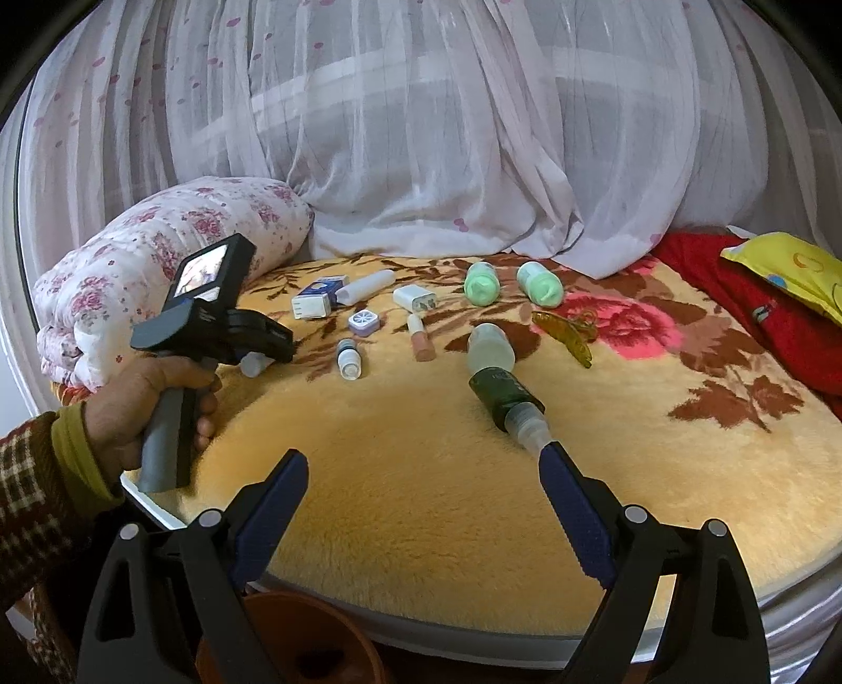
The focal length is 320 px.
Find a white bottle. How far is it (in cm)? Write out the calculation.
Position in the image: (489, 348)
Opposite edges: (468, 350), (510, 346)
Apparent size = sqrt((510 - 468)^2 + (350 - 346)^2) = 42 px
True size: about 3.7 cm
Distance from the camera = focal length * true size / apparent size = 320 * 3.7 / 42 = 28.2 cm
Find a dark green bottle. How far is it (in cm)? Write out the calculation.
Position in the image: (495, 385)
Opposite edges: (486, 408), (521, 384)
Apparent size = sqrt((521 - 486)^2 + (408 - 384)^2) = 42 px
True size: about 2.7 cm
Distance from the camera = focal length * true size / apparent size = 320 * 2.7 / 42 = 20.6 cm
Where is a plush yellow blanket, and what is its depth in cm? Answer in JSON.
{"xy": [425, 516], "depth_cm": 14.5}
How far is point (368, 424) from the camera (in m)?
0.21
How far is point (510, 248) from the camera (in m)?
0.61
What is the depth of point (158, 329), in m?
0.17
